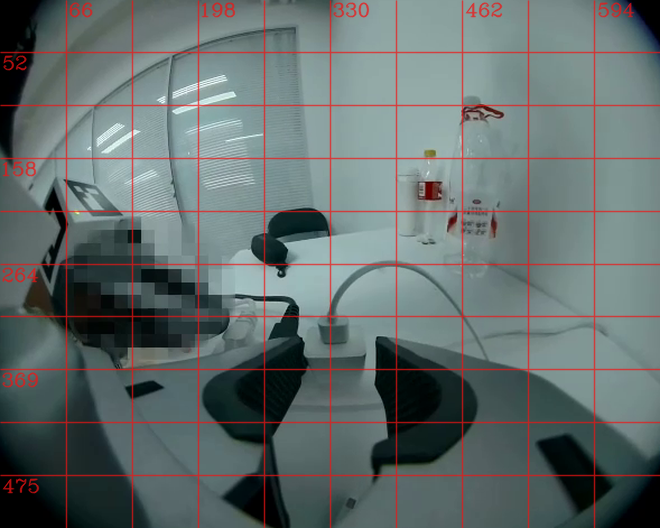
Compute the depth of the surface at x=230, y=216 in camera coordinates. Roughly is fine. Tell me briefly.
The surface at x=230, y=216 is at a depth of 120 centimeters.
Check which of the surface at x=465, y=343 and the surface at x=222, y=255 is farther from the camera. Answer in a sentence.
Between the surface at x=465, y=343 and the surface at x=222, y=255, the object deeper in the scene is the surface at x=222, y=255.
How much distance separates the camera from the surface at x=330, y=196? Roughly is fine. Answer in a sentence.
Looking through the camera, the surface at x=330, y=196 is about 125 centimeters away.
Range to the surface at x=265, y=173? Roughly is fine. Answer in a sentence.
The surface at x=265, y=173 lies at roughly 112 centimeters from the camera.
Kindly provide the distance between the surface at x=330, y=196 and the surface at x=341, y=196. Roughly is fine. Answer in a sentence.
The surface at x=330, y=196 and the surface at x=341, y=196 sit about 9 centimeters from each other.
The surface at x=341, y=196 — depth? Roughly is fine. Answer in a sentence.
The picture puts the surface at x=341, y=196 at a depth of 123 centimeters.
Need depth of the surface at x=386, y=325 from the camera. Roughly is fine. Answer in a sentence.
Looking through the camera, the surface at x=386, y=325 is about 20 centimeters away.
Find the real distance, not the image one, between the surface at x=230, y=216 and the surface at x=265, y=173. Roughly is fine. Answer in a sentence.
The straight-line distance between the surface at x=230, y=216 and the surface at x=265, y=173 is 43 centimeters.
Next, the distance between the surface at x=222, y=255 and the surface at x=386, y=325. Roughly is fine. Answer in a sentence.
The estimated distance from the surface at x=386, y=325 to the surface at x=222, y=255 is 149 centimeters.
